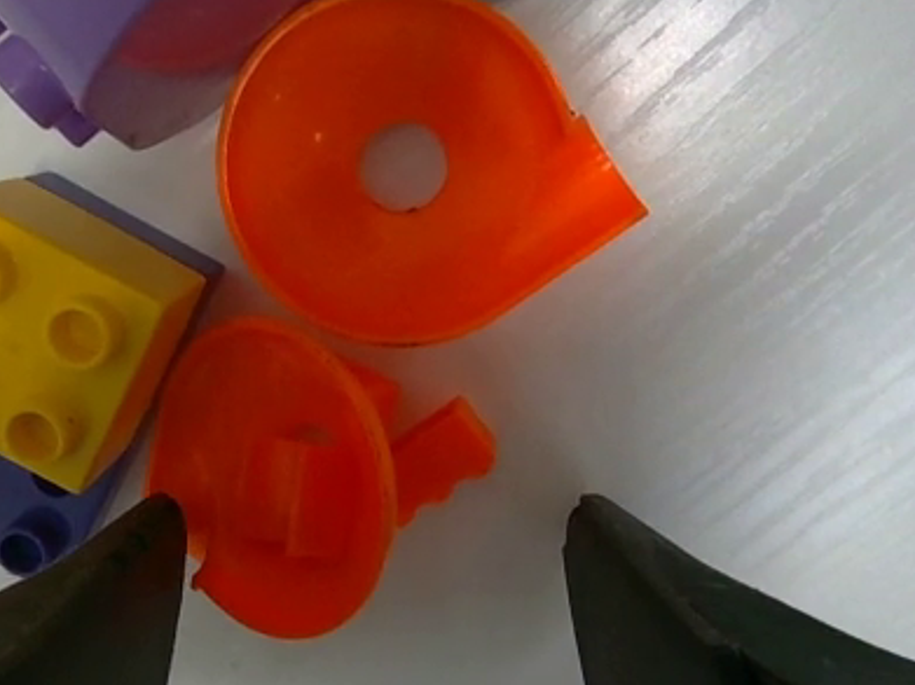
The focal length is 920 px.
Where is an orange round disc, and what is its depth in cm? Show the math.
Position in the image: (272, 450)
Endpoints: (208, 335), (344, 620)
Size in the image = √((344 - 208)² + (620 - 335)²) = 316 px
Actual size ≈ 4.7 cm
Depth = focal length · actual size / size in the image = 920 · 4.7 / 316 = 13.7 cm
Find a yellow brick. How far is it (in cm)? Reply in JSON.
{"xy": [43, 326], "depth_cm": 11.7}
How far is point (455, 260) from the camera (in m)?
0.128
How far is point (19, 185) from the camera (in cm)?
12.9
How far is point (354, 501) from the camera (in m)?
0.135
